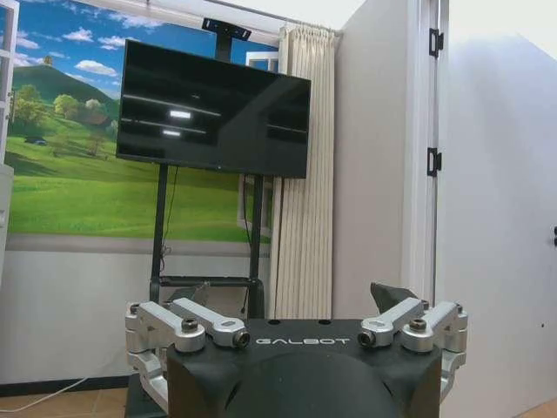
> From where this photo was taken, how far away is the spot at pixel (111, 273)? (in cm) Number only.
175
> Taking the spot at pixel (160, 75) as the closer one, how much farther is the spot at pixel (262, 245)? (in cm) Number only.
37
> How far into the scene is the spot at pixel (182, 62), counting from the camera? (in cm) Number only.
165
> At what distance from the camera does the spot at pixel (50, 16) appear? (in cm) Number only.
171
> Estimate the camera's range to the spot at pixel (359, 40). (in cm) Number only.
187
